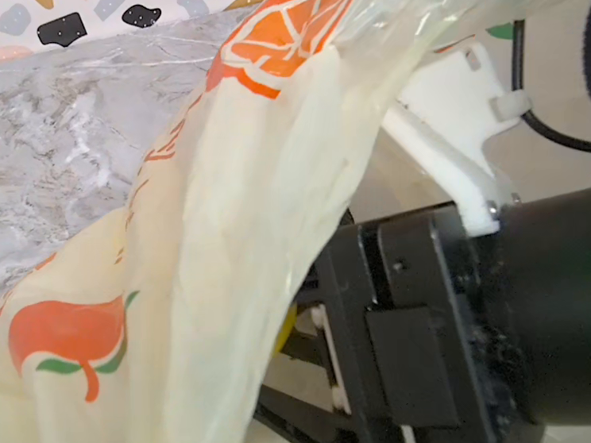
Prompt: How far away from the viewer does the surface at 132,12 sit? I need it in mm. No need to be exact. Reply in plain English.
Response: About 620 millimeters from the camera.

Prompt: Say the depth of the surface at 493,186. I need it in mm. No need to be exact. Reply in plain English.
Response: Maybe 175 millimeters.

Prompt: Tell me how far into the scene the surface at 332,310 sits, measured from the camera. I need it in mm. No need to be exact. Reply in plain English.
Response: It's roughly 153 millimeters from the lens.

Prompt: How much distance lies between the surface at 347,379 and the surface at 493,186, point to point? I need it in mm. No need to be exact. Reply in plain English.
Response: Looks like 68 millimeters.

